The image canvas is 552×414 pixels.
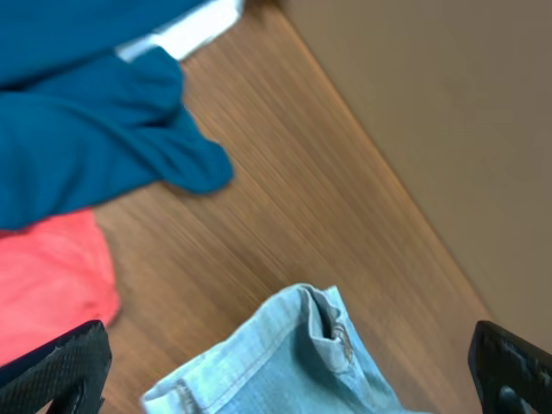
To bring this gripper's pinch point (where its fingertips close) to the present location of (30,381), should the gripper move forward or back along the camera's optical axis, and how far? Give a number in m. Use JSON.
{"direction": "back", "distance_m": 0.025}

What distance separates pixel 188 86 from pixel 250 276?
17.6 centimetres

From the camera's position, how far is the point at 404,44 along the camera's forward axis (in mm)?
358

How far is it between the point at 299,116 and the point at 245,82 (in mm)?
69

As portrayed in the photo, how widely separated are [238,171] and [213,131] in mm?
42

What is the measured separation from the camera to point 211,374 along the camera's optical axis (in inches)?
10.54

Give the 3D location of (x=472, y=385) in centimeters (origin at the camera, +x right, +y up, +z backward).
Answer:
(25.5, -23.2, -46.9)

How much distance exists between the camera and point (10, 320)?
0.23 meters

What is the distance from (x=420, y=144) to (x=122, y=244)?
32.6 centimetres

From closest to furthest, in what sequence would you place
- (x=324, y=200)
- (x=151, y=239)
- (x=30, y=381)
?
1. (x=30, y=381)
2. (x=151, y=239)
3. (x=324, y=200)

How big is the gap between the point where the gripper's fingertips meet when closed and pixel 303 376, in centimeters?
25.2

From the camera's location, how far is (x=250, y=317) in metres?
0.32

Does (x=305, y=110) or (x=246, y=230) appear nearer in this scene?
(x=246, y=230)

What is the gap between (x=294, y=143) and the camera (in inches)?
15.38

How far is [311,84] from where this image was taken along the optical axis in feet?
1.39

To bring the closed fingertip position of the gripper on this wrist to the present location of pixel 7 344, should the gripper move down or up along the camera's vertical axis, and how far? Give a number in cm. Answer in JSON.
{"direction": "down", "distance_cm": 4.6}

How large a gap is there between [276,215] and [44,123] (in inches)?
7.75

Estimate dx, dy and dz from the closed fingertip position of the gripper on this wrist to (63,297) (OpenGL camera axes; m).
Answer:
(-0.133, -0.021, -0.137)

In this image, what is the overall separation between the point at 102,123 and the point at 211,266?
0.13 meters

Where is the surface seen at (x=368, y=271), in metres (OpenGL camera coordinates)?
(0.103, -0.072, -0.409)

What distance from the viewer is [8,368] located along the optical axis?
2.76 inches

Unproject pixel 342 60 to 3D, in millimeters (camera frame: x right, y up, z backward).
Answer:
(74, 164, -414)

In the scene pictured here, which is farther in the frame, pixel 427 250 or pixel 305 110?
pixel 427 250

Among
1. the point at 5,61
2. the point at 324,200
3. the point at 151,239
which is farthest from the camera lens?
the point at 324,200

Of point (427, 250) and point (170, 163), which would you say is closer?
point (170, 163)

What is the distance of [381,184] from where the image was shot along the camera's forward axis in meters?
0.46

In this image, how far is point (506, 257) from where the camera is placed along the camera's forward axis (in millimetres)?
443
